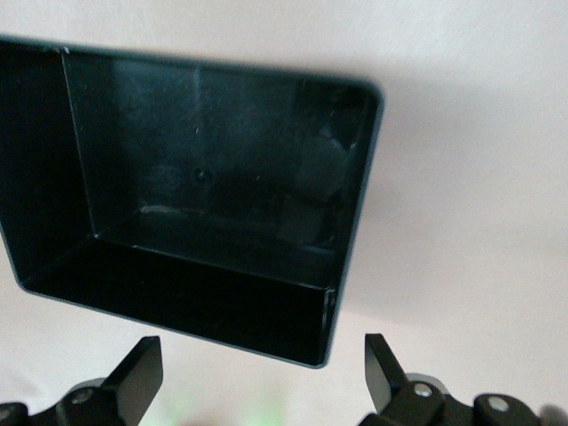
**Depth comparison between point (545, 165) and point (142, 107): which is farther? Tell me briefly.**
point (142, 107)

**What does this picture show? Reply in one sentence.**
An empty black rectangular container with rounded corners sits on a pale surface, with two dark gripper fingers at the bottom edge of the view.

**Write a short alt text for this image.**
Empty black bin near gripper fingers

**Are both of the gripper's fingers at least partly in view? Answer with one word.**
Yes

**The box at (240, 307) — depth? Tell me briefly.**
Maybe 364 mm.

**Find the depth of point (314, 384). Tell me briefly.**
464 mm or so.

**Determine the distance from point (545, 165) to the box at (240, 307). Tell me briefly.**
About 309 mm.

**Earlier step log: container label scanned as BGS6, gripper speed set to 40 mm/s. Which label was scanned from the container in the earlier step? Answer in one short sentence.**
The scanned label was BGS6.

